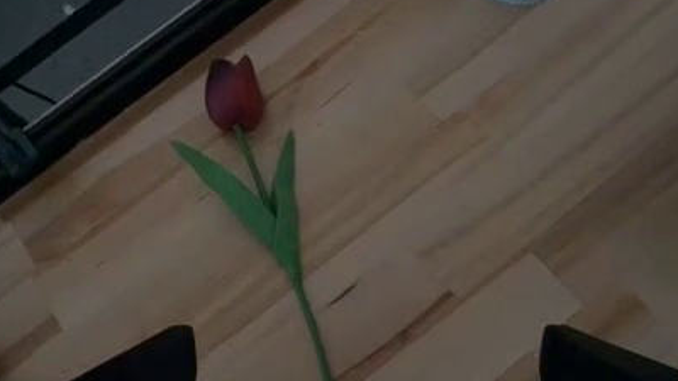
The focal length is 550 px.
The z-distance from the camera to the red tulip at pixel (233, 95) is 0.344 m.
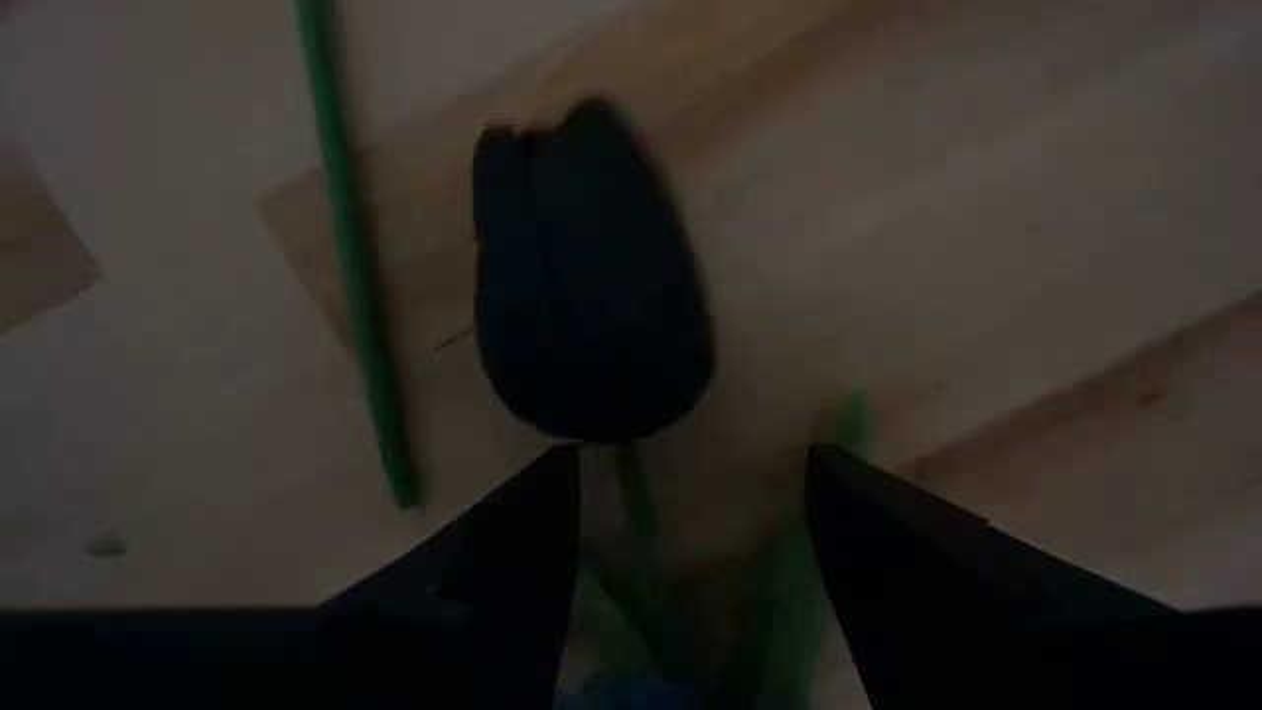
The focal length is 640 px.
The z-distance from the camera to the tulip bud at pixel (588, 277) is 0.099 m.
